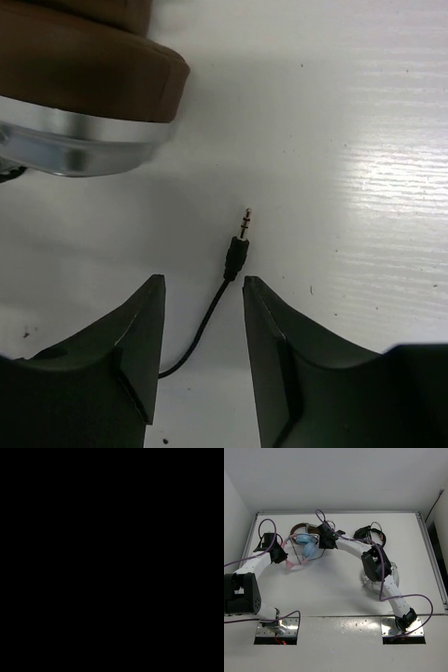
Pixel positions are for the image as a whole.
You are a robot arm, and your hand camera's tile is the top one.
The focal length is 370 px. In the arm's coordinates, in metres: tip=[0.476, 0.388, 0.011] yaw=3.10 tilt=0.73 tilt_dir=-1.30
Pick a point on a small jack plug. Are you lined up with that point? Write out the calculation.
Small jack plug: at (238, 250)
Where the gripper would land, going straight down: (217, 266)
Offset right in the image: about 0.011 m
Offset up in the image: about 0.009 m
Image right, in the arm's axes = (cos(yaw), sin(yaw)) = (cos(3.10), sin(3.10)) = (-0.999, 0.042)
Image up, in the arm's axes = (-sin(yaw), cos(yaw)) = (-0.042, -0.999)
Move = offset right * image right + offset up * image up = 0.011 * (-0.999, 0.042) + 0.009 * (-0.042, -0.999) = (-0.011, -0.009) m
Target = tip + move = (0.476, 0.388) + (-0.011, -0.009) = (0.465, 0.379) m
Distance to move = sqrt((-0.011)^2 + (-0.009)^2) = 0.014 m
Lined up (within 0.02 m)? 0.014 < 0.02, so yes
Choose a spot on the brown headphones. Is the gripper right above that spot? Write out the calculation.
Brown headphones: at (64, 65)
Where the gripper would land, going straight down: (217, 266)
Offset right in the image: about -0.026 m
Offset up in the image: about 0.073 m
Image right, in the arm's axes = (cos(yaw), sin(yaw)) = (cos(3.10), sin(3.10)) = (-0.999, 0.042)
Image up, in the arm's axes = (-sin(yaw), cos(yaw)) = (-0.042, -0.999)
Move = offset right * image right + offset up * image up = -0.026 * (-0.999, 0.042) + 0.073 * (-0.042, -0.999) = (0.023, -0.074) m
Target = tip + move = (0.476, 0.388) + (0.023, -0.074) = (0.499, 0.314) m
Distance to move = sqrt(0.023^2 + (-0.074)^2) = 0.077 m
Lined up (within 0.02 m)? 0.077 >= 0.02, so no
